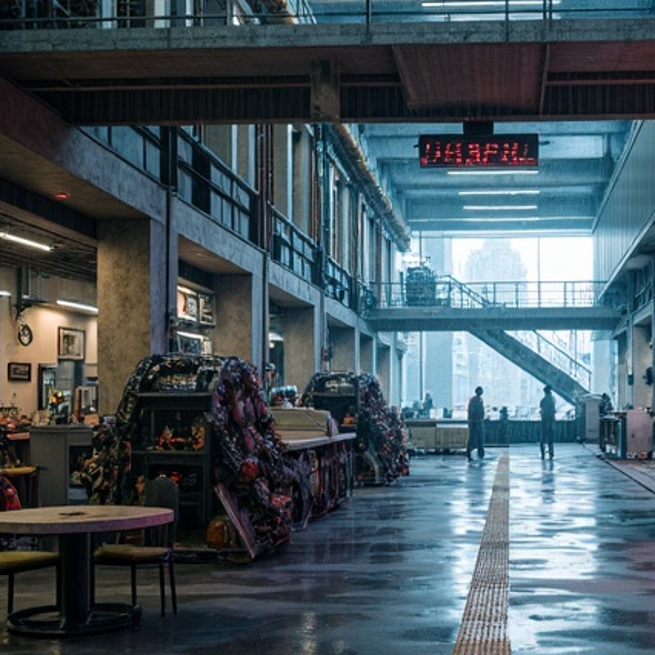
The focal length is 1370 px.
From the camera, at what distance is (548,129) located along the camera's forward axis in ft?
146

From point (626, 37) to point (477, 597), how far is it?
6.07 meters

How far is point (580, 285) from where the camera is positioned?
46936mm

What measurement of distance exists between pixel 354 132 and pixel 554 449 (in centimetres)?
1036

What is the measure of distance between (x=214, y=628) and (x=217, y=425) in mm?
3803

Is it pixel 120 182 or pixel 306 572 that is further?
pixel 120 182

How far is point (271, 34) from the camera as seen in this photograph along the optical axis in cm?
1378

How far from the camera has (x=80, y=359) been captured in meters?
26.4

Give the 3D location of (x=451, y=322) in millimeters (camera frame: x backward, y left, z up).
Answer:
(-43578, -3946, 190)

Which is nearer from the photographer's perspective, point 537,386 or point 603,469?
point 603,469

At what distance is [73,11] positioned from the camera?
50.7ft

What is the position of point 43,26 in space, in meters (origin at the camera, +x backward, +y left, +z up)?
(-14.40, 2.97, 3.16)

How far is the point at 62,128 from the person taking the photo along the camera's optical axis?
51.5 feet

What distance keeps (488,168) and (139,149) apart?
5.28 m

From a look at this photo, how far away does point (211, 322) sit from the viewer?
26.1 meters

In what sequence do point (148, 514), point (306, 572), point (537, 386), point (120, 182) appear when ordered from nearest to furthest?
point (148, 514) → point (306, 572) → point (120, 182) → point (537, 386)

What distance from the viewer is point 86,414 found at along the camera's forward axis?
18915 millimetres

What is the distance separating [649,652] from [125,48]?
841 centimetres

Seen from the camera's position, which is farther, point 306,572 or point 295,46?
point 295,46

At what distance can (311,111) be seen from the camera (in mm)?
15221

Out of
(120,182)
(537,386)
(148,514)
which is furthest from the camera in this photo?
(537,386)

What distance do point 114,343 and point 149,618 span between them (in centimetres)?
1049

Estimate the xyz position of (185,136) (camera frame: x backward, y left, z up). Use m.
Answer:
(-20.93, 2.16, 2.93)
